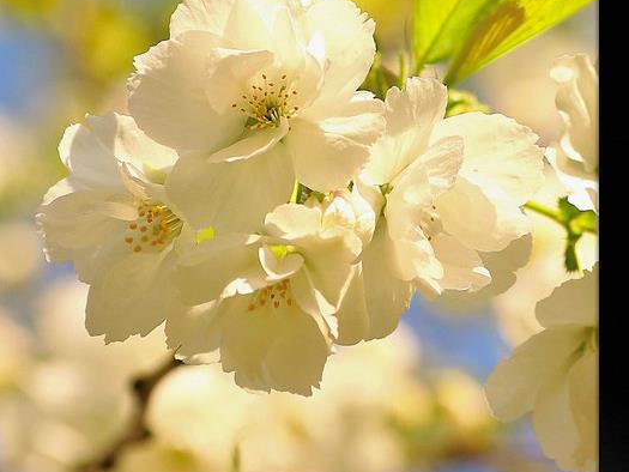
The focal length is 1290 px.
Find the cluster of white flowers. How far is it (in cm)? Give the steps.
Location: (279, 185)
Edge pixels: (42, 206), (542, 163)
Size in pixels = sqrt((542 - 42)^2 + (206 - 163)^2) = 502 px
Actual size: about 8.8 cm
Distance = focal length * actual size / size in pixels = 1290 * 8.8 / 502 = 22.6 cm
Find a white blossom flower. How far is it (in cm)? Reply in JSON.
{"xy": [256, 97], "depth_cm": 22.8}
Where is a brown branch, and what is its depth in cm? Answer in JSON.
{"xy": [131, 427], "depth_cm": 30.1}
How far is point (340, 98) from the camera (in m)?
0.226
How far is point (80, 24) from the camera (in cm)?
31.4
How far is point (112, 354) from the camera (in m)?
0.311
